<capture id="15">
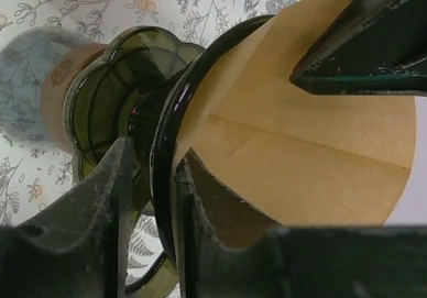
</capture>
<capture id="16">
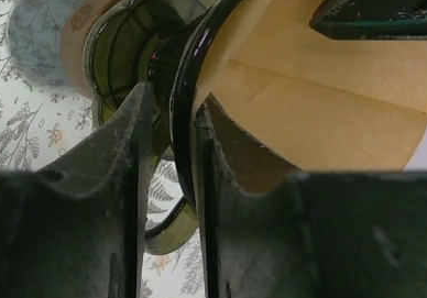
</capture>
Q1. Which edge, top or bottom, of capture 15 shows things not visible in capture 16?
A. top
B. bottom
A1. A

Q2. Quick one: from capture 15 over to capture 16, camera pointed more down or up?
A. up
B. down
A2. B

